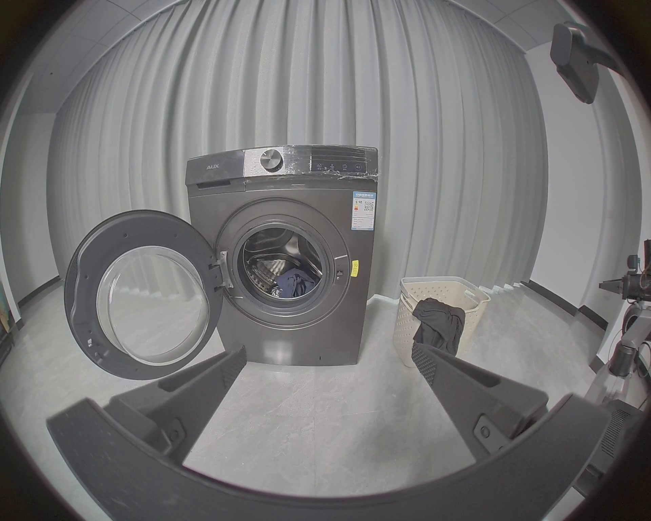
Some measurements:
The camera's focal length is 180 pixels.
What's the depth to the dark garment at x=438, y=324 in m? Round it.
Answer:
0.51 metres
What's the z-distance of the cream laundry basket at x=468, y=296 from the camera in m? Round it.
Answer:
0.71 metres
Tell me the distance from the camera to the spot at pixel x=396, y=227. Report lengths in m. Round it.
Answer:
1.08 metres
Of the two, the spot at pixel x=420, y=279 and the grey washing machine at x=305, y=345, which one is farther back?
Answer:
the spot at pixel x=420, y=279
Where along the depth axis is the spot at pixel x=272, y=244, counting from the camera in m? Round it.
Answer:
0.82 metres
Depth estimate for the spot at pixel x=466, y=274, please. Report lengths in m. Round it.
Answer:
1.22 metres
